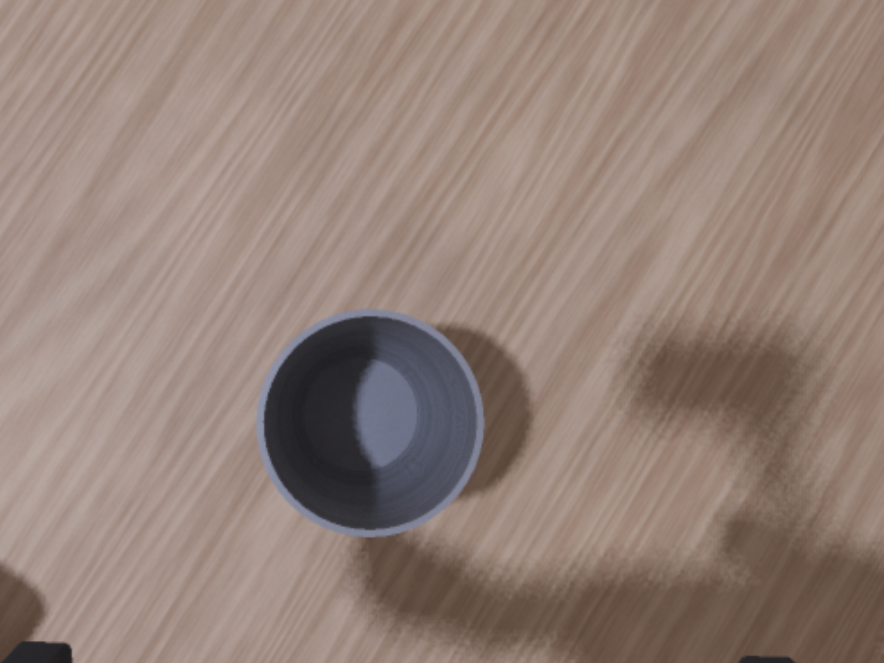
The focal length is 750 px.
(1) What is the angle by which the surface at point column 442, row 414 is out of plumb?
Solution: 11 deg.
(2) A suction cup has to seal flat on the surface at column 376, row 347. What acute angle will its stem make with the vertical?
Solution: 75 deg.
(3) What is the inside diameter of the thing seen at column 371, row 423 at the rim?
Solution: 5.6 cm.
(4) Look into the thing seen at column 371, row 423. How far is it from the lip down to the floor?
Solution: 6.0 cm.
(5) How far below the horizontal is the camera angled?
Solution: 80 deg.
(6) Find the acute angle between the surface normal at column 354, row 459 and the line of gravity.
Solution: 1 deg.
